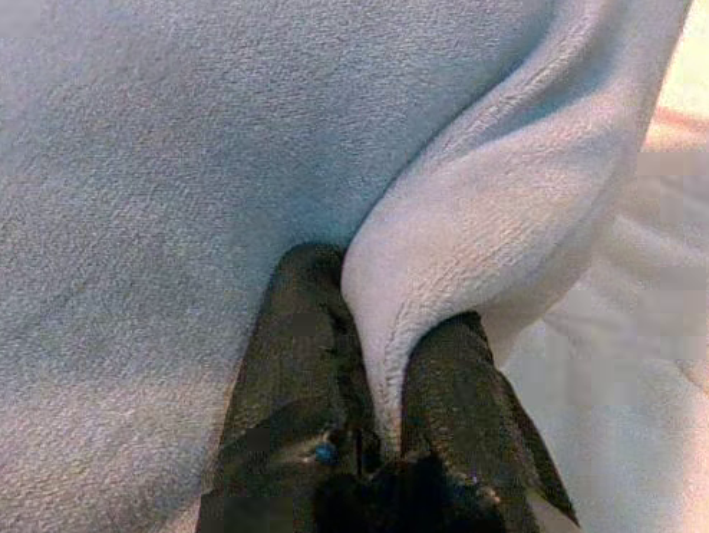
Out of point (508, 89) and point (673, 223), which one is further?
point (673, 223)

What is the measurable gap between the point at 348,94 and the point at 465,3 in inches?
0.96

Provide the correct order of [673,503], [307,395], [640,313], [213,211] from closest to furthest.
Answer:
[307,395] < [213,211] < [673,503] < [640,313]

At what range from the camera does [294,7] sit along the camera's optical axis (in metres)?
0.085

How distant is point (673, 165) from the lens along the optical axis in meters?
0.324

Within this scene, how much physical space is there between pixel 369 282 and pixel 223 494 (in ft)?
0.109

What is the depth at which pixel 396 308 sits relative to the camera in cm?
7.1

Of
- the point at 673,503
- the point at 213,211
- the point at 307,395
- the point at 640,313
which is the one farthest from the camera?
the point at 640,313

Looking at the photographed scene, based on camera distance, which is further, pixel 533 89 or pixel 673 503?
pixel 673 503

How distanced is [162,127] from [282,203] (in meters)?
0.021

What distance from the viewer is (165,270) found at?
0.262ft

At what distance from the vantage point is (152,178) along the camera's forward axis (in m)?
0.080

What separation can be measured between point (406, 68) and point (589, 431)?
0.192m

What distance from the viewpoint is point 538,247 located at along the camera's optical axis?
3.14 inches

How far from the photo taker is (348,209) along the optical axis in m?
0.094

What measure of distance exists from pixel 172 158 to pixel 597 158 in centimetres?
6.5

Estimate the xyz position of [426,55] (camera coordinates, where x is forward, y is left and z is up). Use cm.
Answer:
(9.1, -1.1, 3.3)

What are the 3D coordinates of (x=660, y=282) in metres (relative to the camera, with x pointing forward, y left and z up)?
(0.274, -0.140, -0.007)

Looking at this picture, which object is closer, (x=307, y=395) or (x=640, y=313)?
(x=307, y=395)

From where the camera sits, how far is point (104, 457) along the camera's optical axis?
0.220 ft

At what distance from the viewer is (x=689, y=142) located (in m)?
0.333

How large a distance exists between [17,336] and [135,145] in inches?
1.16

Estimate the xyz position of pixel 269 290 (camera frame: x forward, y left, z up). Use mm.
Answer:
(85, 13, -4)
